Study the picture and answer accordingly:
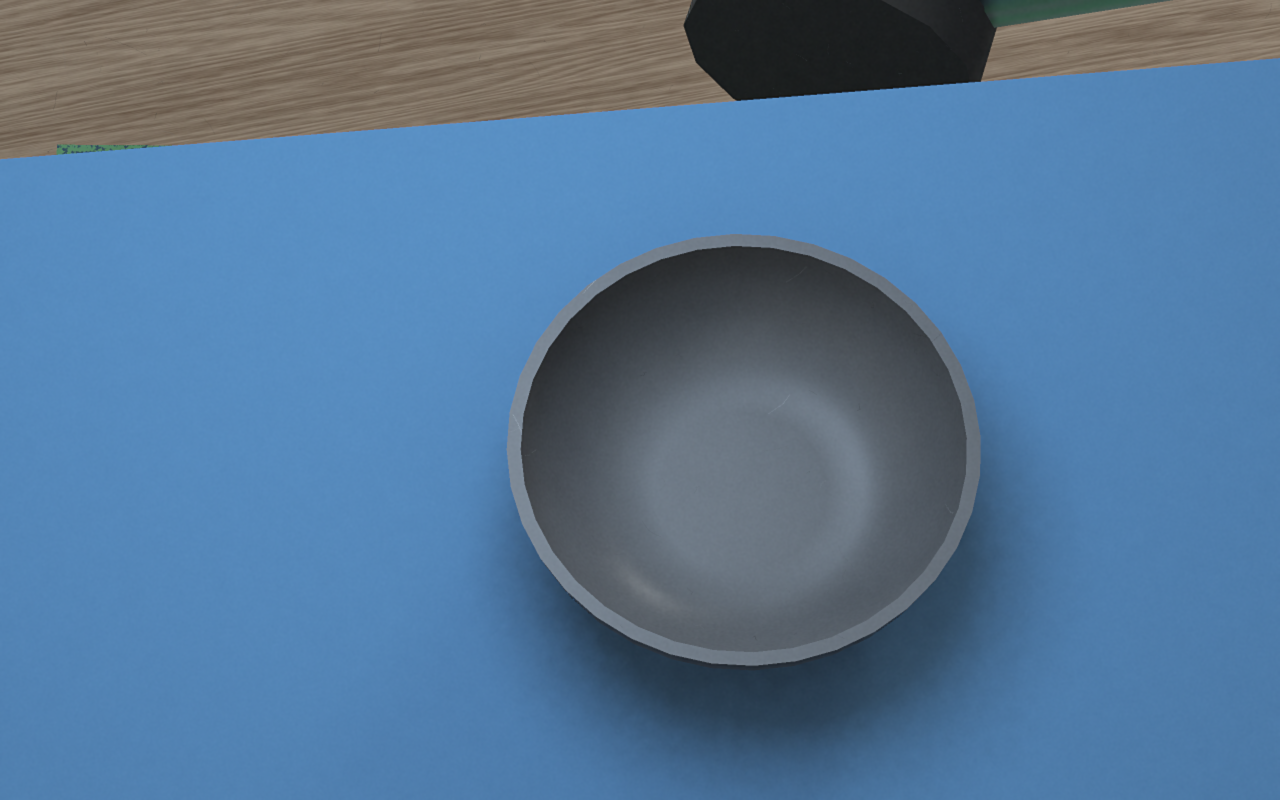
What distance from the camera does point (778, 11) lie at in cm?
113.9

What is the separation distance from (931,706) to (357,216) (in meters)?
0.175

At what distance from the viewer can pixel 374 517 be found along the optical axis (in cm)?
77.6

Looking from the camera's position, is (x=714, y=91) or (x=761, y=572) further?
(x=714, y=91)

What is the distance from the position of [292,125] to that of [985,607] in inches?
58.87

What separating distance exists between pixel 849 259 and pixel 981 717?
0.104 metres

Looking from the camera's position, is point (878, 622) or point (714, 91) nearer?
point (878, 622)

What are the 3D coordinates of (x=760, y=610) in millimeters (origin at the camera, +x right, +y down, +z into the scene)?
(26, 46, 762)

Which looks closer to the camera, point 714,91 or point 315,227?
point 315,227

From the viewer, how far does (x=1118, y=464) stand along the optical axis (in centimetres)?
78.3

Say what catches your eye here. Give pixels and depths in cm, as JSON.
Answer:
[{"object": "bowl", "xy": [743, 451], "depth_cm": 77.9}]

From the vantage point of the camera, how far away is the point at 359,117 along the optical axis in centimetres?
222.0

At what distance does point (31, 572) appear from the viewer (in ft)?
2.528

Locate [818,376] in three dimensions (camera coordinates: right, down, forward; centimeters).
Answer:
(4.0, -0.5, 78.5)

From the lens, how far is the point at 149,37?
7.364 ft

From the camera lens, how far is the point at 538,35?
2.246 metres

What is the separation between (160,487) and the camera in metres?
0.779

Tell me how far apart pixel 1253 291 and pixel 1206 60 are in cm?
146.8
